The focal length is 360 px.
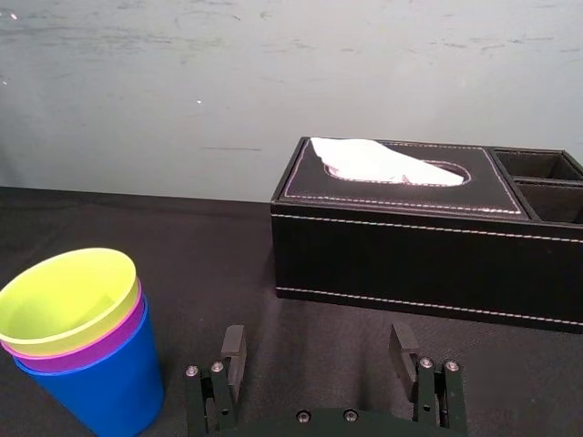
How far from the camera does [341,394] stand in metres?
0.235

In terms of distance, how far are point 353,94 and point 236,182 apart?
28.7 centimetres

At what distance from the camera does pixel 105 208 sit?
432 mm

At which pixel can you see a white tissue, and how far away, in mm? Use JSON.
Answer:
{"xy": [383, 161], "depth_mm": 279}

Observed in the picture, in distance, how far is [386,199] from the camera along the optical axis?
9.95 inches

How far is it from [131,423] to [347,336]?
0.154m

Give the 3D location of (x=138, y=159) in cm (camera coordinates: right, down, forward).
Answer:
(-32.5, -13.4, 73.9)

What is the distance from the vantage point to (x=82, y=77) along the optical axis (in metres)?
0.659

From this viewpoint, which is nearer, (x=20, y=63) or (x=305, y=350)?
(x=305, y=350)

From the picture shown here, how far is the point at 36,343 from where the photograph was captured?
0.488 feet

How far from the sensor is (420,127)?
595 mm

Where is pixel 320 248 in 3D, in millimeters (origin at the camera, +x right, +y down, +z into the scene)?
(19, 18, 268)

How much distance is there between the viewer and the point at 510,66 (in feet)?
1.717

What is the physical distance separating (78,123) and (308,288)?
0.664 m

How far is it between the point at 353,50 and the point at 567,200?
1.286 feet

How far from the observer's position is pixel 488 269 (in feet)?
0.818

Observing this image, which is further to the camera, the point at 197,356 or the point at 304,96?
the point at 304,96

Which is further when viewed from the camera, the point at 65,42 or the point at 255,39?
the point at 65,42
